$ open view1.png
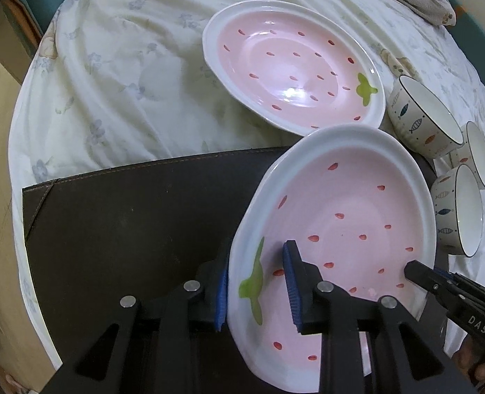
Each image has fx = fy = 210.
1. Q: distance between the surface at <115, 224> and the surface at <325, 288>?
13.5cm
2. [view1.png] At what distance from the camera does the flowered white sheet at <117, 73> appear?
14.5cm
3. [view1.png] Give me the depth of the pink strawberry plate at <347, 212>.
14.0cm
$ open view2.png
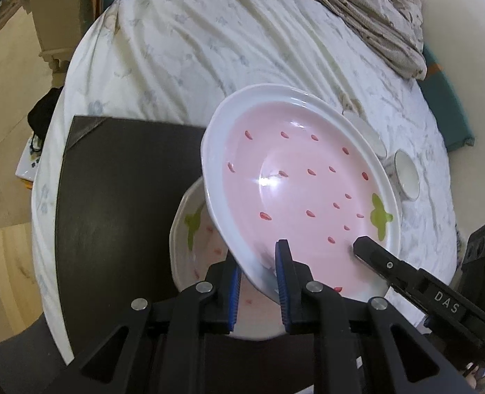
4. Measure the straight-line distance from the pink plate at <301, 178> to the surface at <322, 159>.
3.3cm
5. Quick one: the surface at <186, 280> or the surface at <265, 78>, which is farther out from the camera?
the surface at <265, 78>
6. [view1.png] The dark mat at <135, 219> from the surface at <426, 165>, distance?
32.7cm
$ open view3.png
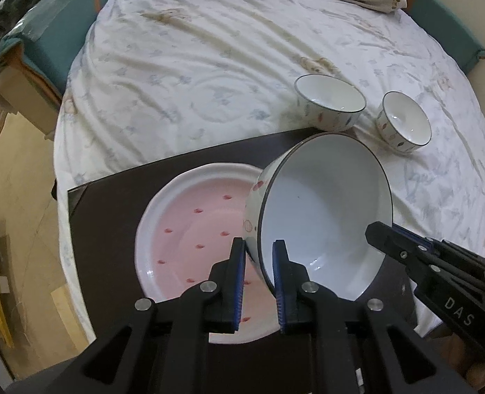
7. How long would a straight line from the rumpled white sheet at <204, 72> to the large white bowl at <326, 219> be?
31.5cm
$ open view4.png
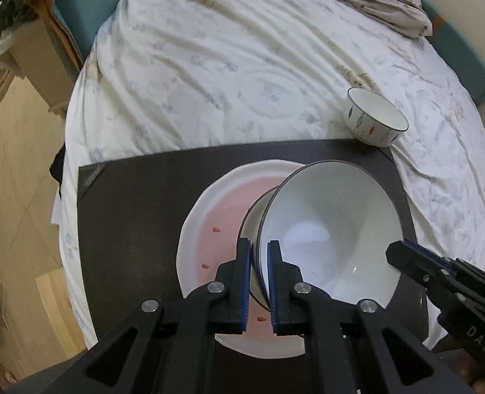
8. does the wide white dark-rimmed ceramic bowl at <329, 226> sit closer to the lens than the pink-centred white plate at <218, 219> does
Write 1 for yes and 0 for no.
1
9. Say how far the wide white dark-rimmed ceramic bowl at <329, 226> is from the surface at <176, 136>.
20.1cm
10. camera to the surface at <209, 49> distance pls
29.4cm
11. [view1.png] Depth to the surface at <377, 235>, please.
14.7cm
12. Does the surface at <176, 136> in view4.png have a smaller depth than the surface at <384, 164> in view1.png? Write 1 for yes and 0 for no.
0
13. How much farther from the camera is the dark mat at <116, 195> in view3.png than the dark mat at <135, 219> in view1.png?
12.5cm
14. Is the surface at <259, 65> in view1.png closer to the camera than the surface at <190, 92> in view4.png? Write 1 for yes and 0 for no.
1
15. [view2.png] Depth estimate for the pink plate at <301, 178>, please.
15.9cm
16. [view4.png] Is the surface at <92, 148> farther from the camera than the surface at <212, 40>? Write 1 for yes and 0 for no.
0
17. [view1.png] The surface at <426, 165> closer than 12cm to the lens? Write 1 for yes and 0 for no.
0
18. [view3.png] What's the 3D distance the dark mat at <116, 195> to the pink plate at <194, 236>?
12.9cm
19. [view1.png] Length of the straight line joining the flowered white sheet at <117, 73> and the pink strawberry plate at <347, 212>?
22.5cm
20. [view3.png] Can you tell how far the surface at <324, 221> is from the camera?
16.0cm
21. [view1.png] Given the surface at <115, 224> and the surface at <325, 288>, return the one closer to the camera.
the surface at <325, 288>
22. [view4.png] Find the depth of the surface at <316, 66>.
32.3cm
